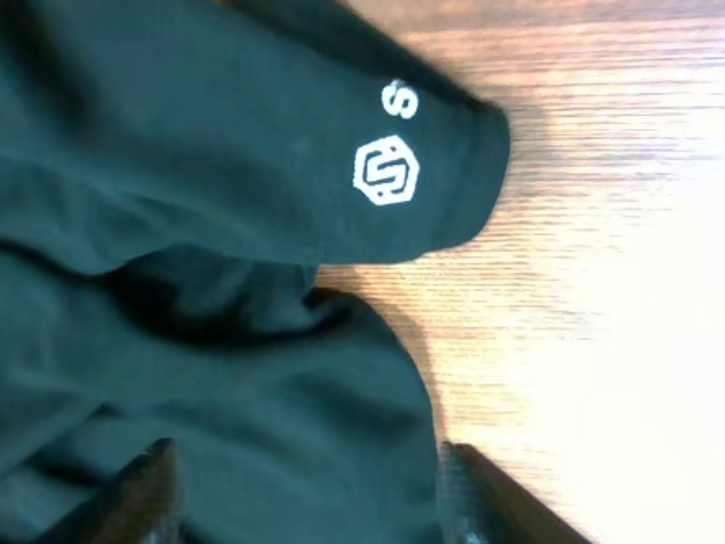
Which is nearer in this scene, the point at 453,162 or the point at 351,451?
the point at 453,162

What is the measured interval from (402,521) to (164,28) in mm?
195

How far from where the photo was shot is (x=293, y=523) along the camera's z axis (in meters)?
0.223

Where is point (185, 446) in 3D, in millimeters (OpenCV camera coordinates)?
(-73, 72, 213)

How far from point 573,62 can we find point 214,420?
0.175 m

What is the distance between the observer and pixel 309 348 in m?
0.175

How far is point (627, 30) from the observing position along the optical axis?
0.152 metres

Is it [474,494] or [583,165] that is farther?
[583,165]

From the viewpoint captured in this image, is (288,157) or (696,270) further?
(696,270)

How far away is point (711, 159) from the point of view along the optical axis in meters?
0.163

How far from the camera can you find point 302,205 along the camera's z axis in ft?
0.482

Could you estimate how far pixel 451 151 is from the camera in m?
0.140

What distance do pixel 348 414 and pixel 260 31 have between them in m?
0.133

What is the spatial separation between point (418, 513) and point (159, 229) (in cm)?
14.8

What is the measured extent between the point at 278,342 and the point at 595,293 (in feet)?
0.347

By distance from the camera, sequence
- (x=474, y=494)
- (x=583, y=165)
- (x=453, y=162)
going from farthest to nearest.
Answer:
(x=583, y=165), (x=453, y=162), (x=474, y=494)

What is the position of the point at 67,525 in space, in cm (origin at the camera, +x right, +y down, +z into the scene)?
(-3.5, 3.0, 5.9)

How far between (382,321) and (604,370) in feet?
0.258

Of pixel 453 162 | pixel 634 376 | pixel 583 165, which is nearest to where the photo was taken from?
pixel 453 162

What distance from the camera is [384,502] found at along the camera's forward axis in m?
0.211

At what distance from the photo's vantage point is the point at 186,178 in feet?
0.472

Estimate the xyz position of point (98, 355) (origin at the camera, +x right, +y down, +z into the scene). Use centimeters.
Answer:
(-9.1, 2.9, 17.7)

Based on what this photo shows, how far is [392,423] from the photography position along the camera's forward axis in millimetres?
200
